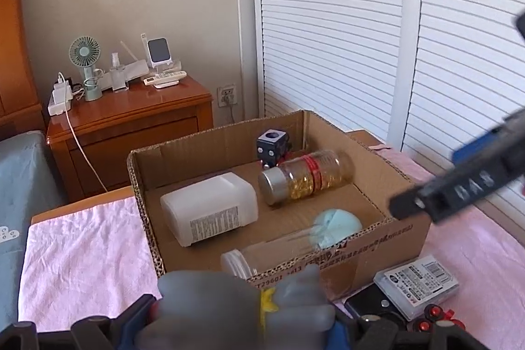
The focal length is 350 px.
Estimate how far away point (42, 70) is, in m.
0.975
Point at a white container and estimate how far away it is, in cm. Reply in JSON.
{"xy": [214, 206], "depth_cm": 32.4}
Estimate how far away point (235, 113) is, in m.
1.442
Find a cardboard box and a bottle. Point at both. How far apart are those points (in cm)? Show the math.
Cardboard box: pixel (163, 168), depth: about 42.2 cm
Bottle: pixel (302, 177), depth: about 36.4 cm
Gap across the image: about 16.2 cm
Depth gap = 42.2 - 36.4 = 5.8 cm
Straight-line distance = sqrt(gap across the image^2 + depth gap^2) = sqrt(16.2^2 + 5.8^2) = 17.2 cm
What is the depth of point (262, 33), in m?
1.190
